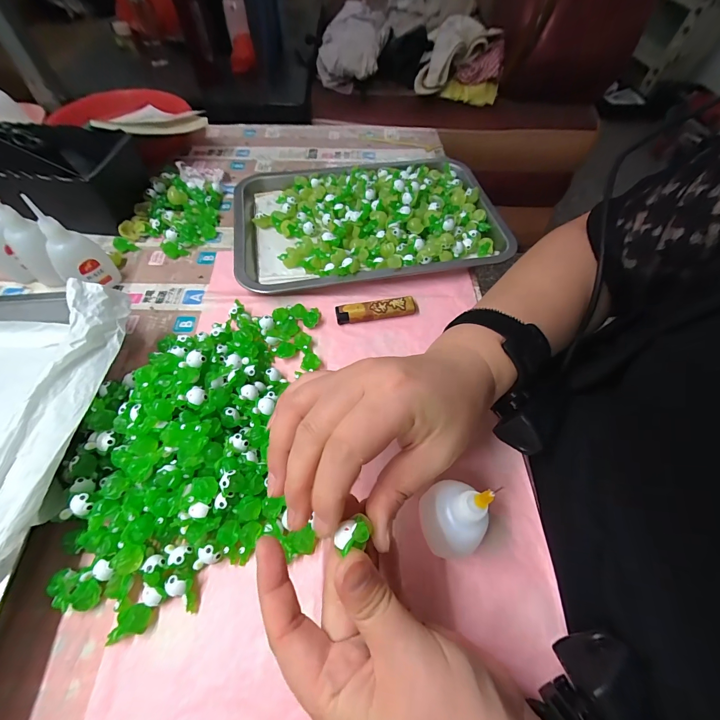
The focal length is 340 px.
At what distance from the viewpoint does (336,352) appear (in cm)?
32.5

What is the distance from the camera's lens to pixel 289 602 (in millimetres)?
173

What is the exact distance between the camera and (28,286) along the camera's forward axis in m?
0.36

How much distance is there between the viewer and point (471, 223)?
40.2cm

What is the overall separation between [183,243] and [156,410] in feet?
0.76

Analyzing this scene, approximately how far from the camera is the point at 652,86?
167.1 centimetres

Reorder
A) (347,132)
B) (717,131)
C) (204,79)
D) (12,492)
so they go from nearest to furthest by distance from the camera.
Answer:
(12,492) < (347,132) < (204,79) < (717,131)

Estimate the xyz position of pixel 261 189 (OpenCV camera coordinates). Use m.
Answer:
(-0.127, -0.220, 0.434)

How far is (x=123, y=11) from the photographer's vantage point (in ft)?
3.11

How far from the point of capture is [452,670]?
14.4 centimetres

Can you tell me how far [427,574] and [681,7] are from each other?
247.1cm

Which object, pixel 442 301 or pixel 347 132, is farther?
pixel 347 132

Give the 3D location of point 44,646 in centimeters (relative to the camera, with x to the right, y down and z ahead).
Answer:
(-19.5, 17.7, 20.8)

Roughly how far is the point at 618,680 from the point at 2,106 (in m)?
0.83

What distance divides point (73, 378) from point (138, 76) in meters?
1.25

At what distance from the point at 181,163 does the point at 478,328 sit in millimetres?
453

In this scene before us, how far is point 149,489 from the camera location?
228mm

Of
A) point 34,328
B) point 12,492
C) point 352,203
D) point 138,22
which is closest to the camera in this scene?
point 12,492

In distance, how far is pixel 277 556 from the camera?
0.593 feet

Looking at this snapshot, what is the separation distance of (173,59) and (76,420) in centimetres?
121.3

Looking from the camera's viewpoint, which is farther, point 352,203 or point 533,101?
point 533,101

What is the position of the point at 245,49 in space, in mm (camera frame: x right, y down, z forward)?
(-303, -820, 890)

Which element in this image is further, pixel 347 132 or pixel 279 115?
pixel 279 115
